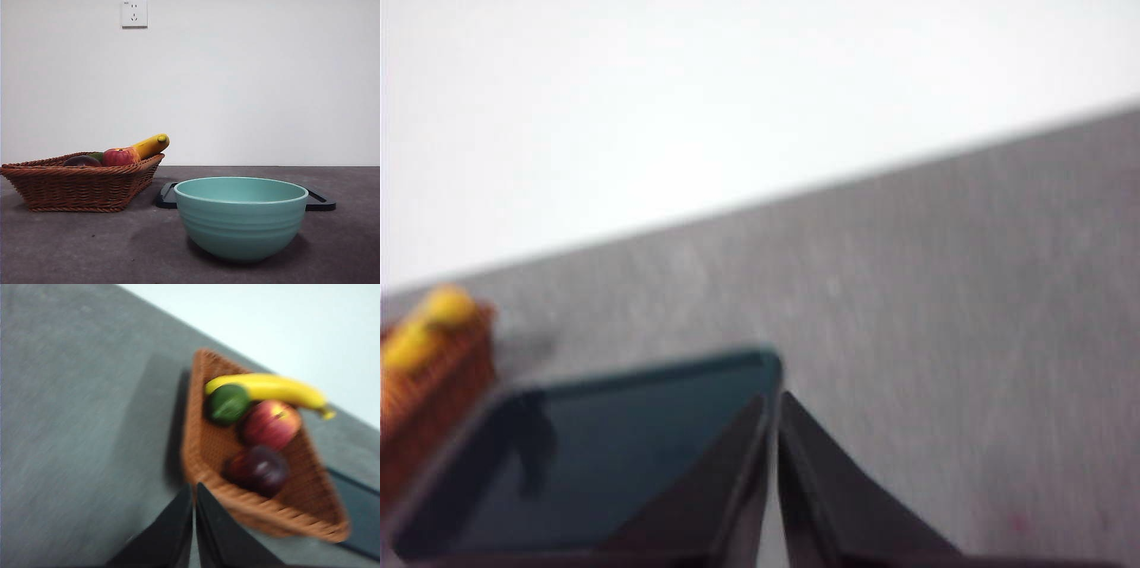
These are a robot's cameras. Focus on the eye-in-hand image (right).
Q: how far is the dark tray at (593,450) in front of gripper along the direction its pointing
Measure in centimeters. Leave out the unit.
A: 21.1
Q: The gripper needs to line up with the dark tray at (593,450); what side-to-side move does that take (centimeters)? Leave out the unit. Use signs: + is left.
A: 12.7
